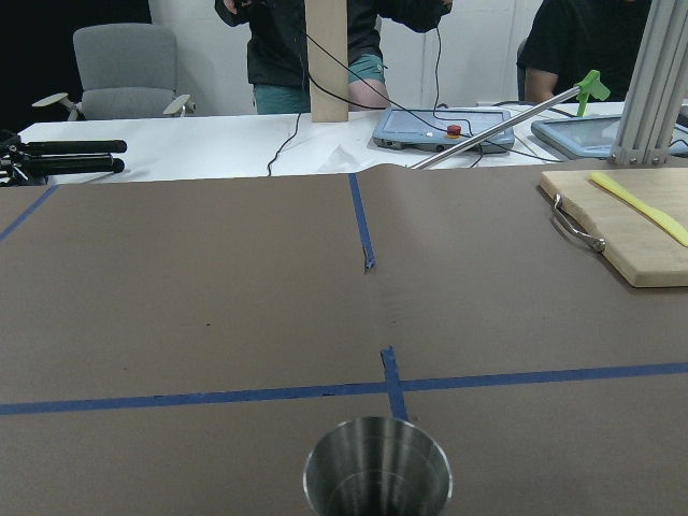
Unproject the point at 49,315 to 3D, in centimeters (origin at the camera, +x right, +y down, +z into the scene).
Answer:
(-25.6, 4.8, 43.3)

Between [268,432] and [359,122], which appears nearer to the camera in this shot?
[268,432]

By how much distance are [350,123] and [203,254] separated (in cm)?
81.8

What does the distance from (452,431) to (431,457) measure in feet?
0.512

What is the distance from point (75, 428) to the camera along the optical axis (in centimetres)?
32.9

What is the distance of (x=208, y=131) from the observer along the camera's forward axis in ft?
3.978

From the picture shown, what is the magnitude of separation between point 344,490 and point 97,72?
234.5 centimetres

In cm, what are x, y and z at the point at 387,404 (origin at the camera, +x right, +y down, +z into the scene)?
(2.9, 9.8, 34.1)

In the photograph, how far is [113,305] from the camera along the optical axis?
44.3 centimetres

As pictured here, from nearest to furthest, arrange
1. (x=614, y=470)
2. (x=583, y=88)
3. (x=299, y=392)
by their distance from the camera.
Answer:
(x=614, y=470) < (x=299, y=392) < (x=583, y=88)

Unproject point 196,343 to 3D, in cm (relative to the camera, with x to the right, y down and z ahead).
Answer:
(-11.8, 6.6, 39.7)

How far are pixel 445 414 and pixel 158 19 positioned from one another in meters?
2.396

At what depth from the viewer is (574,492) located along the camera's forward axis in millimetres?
282

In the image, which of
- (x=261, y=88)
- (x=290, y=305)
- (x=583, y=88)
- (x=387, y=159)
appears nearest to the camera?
(x=290, y=305)

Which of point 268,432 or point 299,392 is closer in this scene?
point 268,432

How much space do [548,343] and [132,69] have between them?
2173mm

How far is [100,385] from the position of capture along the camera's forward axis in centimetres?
36.1

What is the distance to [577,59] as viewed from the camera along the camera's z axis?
1480 millimetres

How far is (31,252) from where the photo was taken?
0.528 m

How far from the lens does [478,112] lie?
118.7cm

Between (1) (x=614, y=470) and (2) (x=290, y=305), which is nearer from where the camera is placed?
(1) (x=614, y=470)

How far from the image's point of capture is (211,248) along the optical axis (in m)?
0.524

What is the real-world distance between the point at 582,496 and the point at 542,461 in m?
0.027
